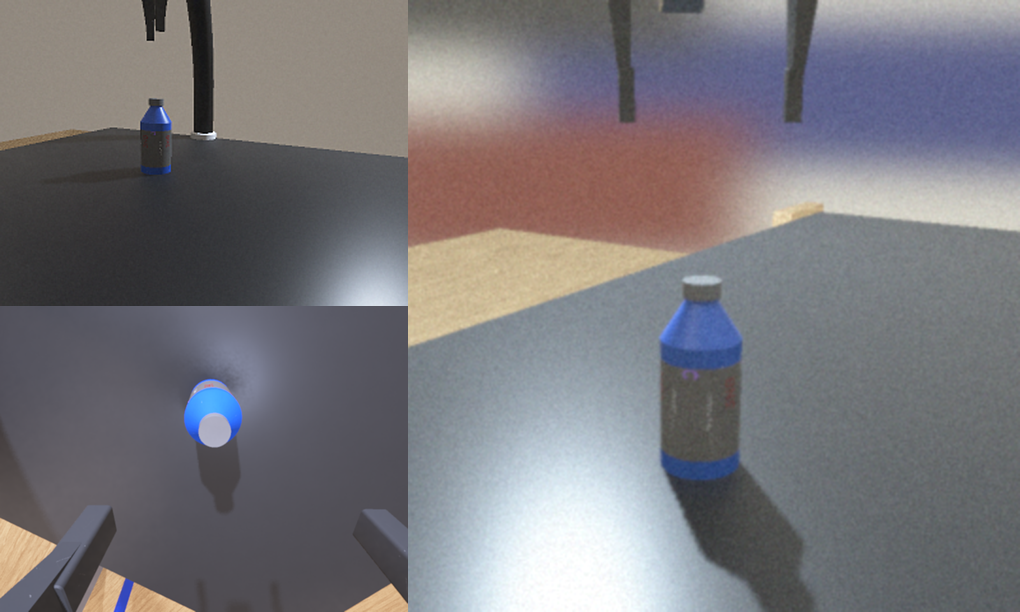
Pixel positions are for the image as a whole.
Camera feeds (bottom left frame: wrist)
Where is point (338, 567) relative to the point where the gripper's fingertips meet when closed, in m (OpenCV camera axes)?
(0.281, 0.211, 0.394)

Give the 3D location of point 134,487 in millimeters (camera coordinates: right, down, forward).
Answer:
(-127, 52, 411)

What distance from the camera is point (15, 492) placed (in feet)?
1.365

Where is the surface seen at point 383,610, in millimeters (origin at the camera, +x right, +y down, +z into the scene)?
(1616, 1363, 2034)

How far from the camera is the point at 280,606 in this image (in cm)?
55.2

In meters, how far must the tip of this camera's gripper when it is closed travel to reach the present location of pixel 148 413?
0.289

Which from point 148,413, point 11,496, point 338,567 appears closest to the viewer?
point 148,413

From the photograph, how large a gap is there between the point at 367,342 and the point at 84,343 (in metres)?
0.391

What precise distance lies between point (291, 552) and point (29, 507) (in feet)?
1.741

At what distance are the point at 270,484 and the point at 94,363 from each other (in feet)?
1.125

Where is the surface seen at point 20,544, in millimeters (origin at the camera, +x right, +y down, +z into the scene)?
(-1396, 651, 1715)

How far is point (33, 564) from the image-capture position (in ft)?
5.915

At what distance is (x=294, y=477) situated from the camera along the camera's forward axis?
1.317 feet

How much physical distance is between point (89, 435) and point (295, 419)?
0.333 m

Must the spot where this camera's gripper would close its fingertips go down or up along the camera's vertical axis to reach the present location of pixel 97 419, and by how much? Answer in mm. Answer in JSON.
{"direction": "up", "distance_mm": 90}

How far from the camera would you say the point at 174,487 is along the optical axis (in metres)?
0.411

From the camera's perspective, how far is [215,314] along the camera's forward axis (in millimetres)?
298

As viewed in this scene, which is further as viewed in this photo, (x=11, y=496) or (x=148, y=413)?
(x=11, y=496)

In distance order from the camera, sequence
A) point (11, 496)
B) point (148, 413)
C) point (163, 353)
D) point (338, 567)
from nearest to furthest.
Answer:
1. point (163, 353)
2. point (148, 413)
3. point (11, 496)
4. point (338, 567)

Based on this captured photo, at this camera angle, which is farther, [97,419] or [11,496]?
[11,496]

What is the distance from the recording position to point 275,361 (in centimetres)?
32.2

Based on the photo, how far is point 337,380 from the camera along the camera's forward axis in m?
0.333

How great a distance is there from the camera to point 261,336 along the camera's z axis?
0.309m

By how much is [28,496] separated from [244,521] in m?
0.409

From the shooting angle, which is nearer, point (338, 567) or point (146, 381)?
point (146, 381)

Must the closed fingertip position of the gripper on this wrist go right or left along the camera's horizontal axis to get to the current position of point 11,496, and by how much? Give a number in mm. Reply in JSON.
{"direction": "left", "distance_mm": 372}

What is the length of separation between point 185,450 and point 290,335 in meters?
0.227
